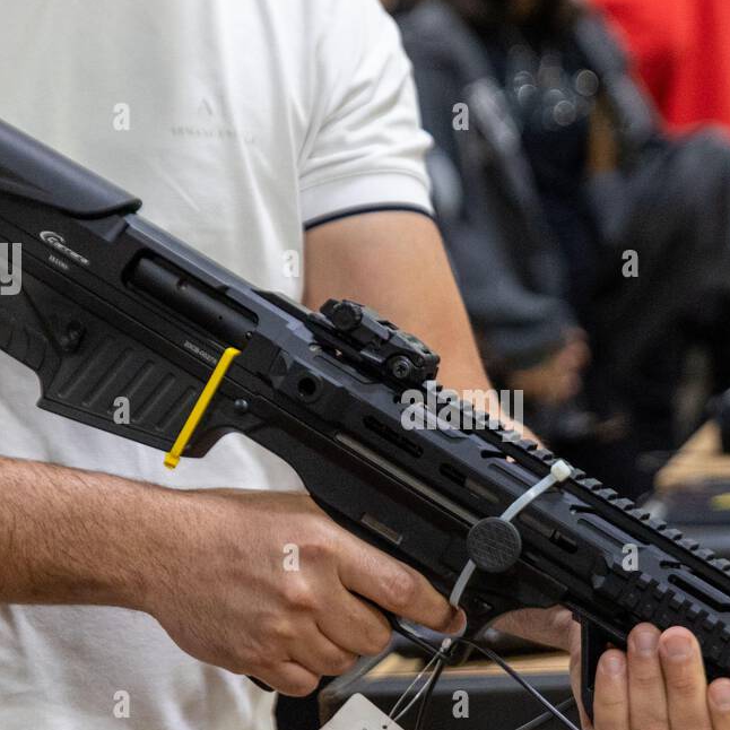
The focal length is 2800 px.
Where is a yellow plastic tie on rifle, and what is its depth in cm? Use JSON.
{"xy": [201, 407], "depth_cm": 157.3}
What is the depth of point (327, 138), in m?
1.770
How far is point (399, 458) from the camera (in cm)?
153.3
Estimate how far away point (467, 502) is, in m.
1.526
